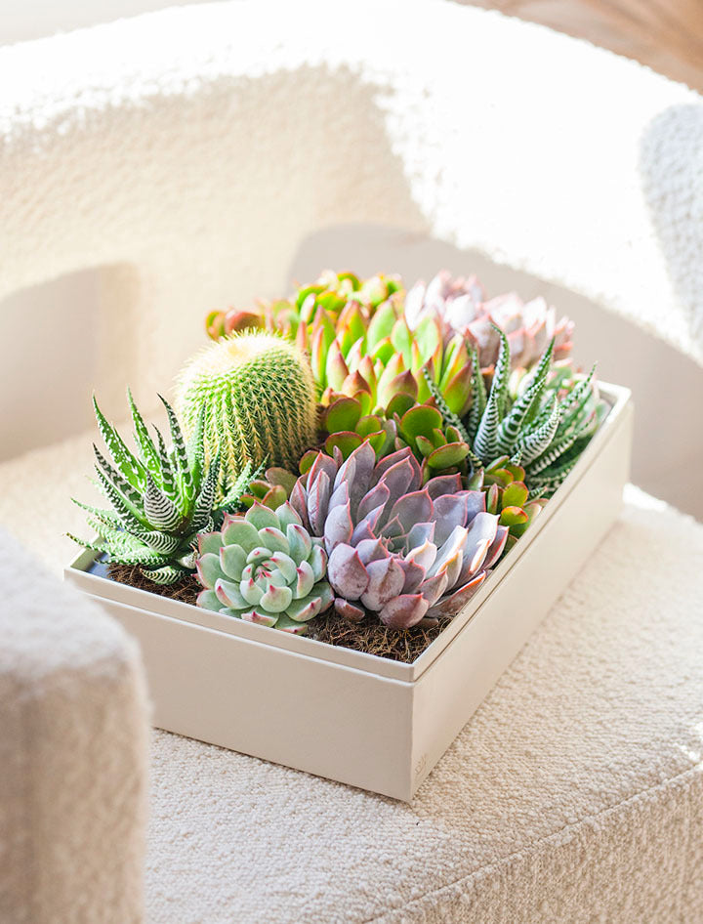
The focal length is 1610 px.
<question>how far away is the pink rosette succulent @ (397, 536) from the camera in this shot
(A) 90.6 cm
(B) 167.8 cm</question>
<answer>A</answer>
<question>how far away is the succulent arrangement from the camera in this shot
(A) 387.3 cm
(B) 194.5 cm
(C) 97.6 cm</question>
<answer>C</answer>
<question>how far away is point (7, 714) from the camera in this shot
(A) 36.9 cm
(B) 64.7 cm
(C) 113.6 cm
(D) 21.0 cm</question>
<answer>B</answer>
<question>how far away is the rectangular planter box @ (351, 684) from the camera in this shot
(A) 86.1 cm
(B) 43.9 cm</question>
<answer>A</answer>
<question>how far away is point (635, 555) from the camera in this shot
(A) 171.4 cm
(B) 114.3 cm
(C) 50.8 cm
(D) 76.2 cm</question>
<answer>B</answer>
<question>how far away is point (434, 347) from the camera in this shot
(A) 106.0 cm
(B) 170.8 cm
(C) 275.4 cm
(D) 443.9 cm</question>
<answer>A</answer>
